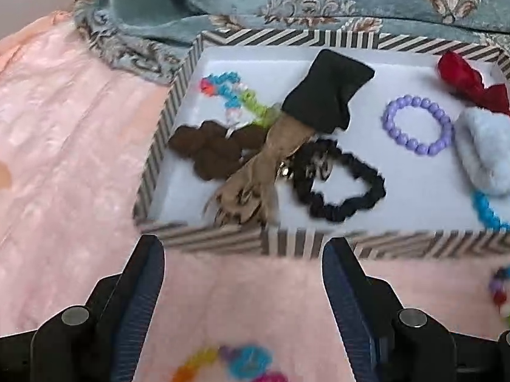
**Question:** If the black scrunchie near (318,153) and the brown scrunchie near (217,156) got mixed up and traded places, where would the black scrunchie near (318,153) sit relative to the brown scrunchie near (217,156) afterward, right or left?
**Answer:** left

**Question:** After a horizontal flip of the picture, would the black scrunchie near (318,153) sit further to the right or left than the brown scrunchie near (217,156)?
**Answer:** left

